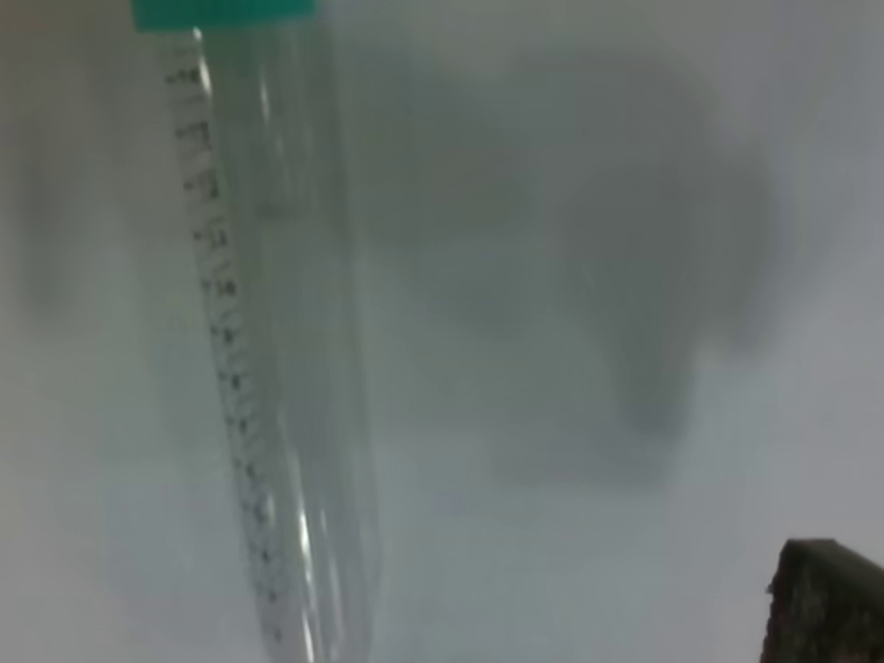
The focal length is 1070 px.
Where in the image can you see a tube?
(280, 361)
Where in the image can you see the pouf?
can't see any pouf
